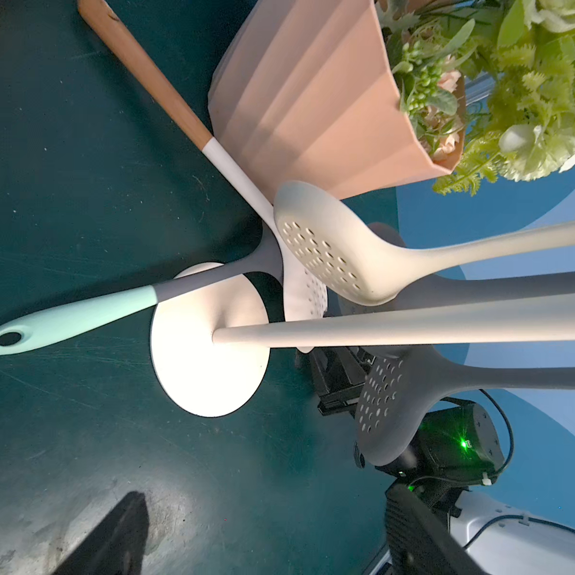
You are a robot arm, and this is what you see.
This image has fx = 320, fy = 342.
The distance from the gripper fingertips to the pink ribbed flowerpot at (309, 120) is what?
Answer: Roughly 23 centimetres.
